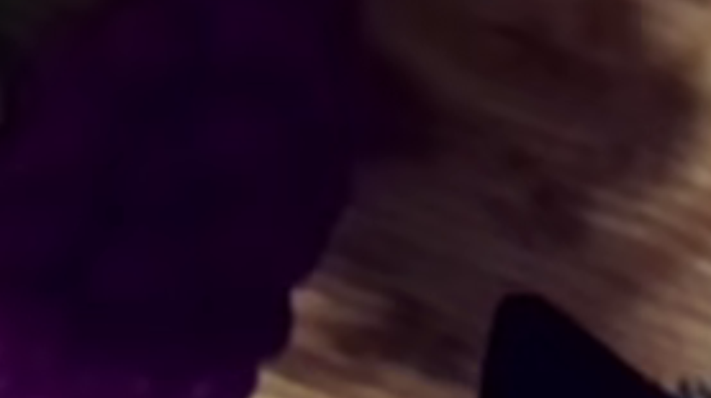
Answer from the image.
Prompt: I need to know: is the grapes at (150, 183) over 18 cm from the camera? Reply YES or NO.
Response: NO

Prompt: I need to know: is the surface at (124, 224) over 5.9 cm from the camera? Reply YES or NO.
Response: YES

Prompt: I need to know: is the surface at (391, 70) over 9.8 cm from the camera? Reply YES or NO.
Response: YES

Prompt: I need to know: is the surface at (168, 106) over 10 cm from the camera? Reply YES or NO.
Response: YES

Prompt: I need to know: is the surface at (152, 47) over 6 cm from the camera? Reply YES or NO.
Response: YES

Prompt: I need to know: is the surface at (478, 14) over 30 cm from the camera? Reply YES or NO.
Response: NO

